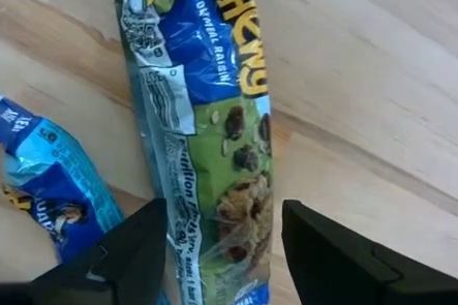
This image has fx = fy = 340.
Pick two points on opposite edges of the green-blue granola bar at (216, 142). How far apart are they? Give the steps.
True size ~ 3.7 cm
Opposite edges: (147, 156), (271, 132)
Apparent size = sqrt((271 - 147)**2 + (156 - 132)**2) = 126 px
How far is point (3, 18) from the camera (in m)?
0.09
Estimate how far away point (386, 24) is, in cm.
9.7
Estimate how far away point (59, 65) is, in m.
0.10
